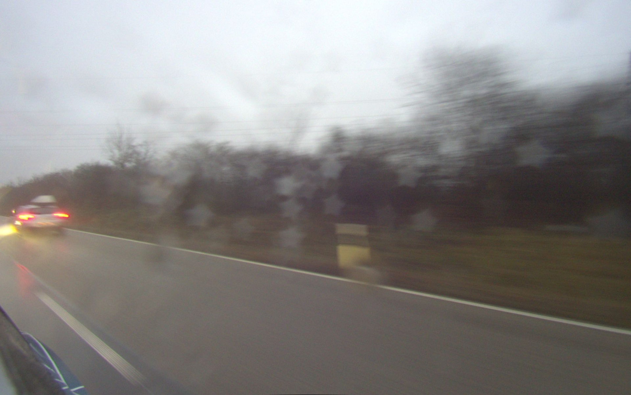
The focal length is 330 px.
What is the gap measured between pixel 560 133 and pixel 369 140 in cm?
565

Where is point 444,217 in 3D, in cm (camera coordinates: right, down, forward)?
(379, 59, 931)

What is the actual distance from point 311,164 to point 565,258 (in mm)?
9704

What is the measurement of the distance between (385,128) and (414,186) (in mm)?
3214

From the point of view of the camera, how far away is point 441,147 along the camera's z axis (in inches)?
410

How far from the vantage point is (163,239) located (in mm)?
14282

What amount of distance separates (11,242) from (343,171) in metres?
13.9

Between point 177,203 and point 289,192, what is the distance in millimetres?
10231

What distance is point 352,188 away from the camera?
1187cm

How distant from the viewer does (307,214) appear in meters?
12.7

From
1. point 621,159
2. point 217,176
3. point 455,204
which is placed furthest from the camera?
point 217,176

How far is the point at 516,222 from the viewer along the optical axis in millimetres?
8104

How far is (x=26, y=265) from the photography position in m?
8.11

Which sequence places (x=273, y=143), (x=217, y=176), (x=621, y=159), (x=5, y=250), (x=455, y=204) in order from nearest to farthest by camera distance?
(x=621, y=159) → (x=455, y=204) → (x=5, y=250) → (x=273, y=143) → (x=217, y=176)

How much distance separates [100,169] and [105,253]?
2731 cm

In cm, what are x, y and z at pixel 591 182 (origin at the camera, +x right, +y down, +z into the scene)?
(684, -33, 798)

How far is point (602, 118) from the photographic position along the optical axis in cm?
754

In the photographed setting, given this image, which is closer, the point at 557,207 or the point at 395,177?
the point at 557,207

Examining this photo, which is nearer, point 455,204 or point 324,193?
point 455,204

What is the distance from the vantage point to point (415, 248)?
28.3 feet

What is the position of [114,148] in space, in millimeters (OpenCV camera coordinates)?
(-15728, -3708, 26312)

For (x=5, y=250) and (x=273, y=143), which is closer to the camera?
(x=5, y=250)

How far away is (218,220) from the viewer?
15.7 meters
